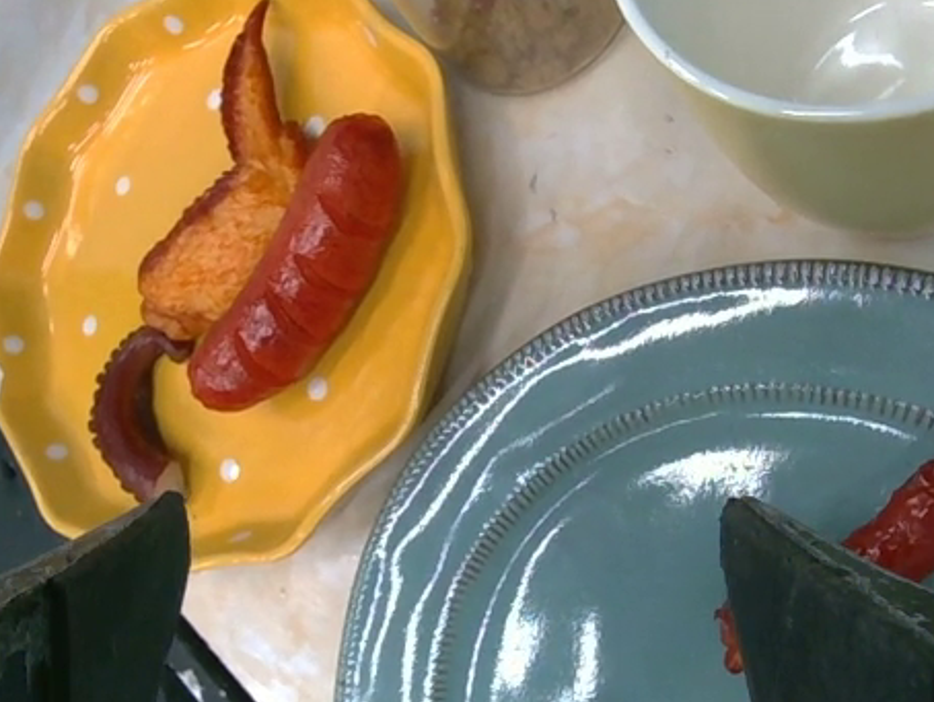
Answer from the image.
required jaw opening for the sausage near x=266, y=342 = 2.9 centimetres.
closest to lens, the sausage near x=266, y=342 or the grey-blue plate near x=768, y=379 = The grey-blue plate.
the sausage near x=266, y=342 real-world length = 9.2 centimetres.
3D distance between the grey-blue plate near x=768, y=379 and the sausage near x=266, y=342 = 13.2 centimetres.
